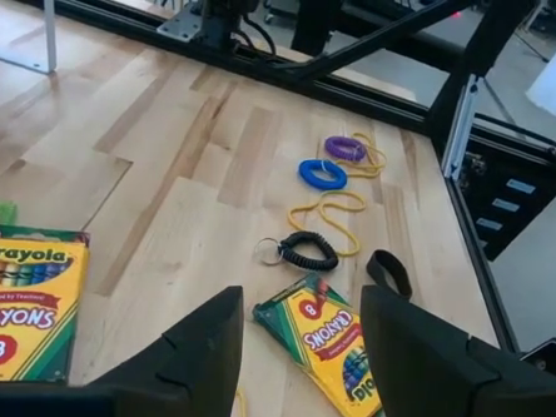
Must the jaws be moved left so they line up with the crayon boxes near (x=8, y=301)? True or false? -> true
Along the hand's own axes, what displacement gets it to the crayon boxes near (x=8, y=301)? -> left by 16.8 centimetres, down by 6.8 centimetres, forward by 11.7 centimetres
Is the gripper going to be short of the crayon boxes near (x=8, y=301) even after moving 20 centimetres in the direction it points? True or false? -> false
